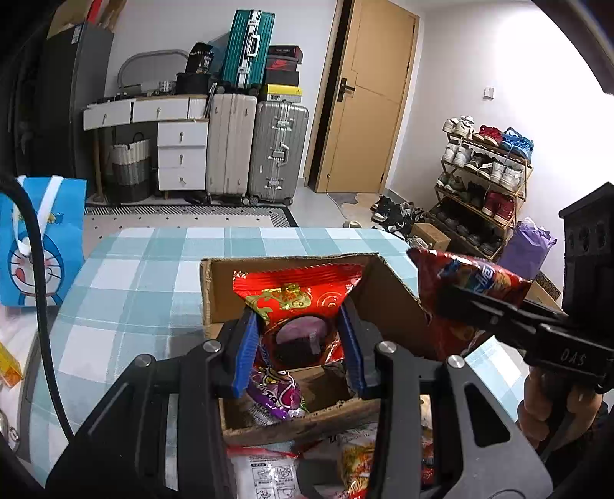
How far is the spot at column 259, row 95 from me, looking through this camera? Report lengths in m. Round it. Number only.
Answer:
1.86
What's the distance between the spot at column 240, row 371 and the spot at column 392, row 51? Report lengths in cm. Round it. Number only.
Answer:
325
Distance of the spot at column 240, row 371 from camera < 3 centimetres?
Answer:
No.
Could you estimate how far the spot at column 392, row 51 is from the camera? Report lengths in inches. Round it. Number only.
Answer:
79
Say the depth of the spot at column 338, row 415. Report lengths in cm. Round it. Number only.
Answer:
15
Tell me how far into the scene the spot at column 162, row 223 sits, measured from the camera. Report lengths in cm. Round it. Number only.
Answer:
174
